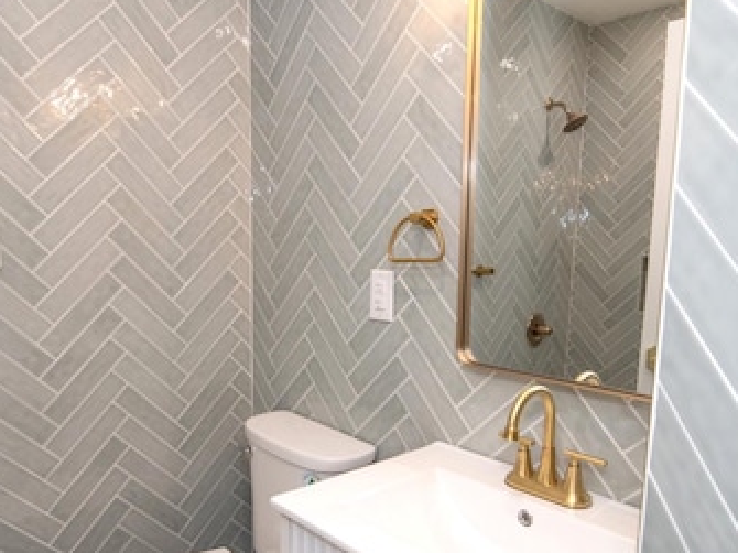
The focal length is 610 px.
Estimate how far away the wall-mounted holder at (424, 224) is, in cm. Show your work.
Endpoints: (386, 245), (446, 244)
True size ≈ 13.5 cm
Size in the image = √((446 − 386)² + (245 − 244)²) = 60 px
Distance = focal length × true size ÷ size in the image = 610 × 13.5 ÷ 60 = 137.2 cm
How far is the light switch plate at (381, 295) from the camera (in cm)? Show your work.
Endpoints: (382, 268), (381, 322)
True size ≈ 13.6 cm
Size in the image = √((382 − 381)² + (322 − 268)²) = 54 px
Distance = focal length × true size ÷ size in the image = 610 × 13.6 ÷ 54 = 153.6 cm
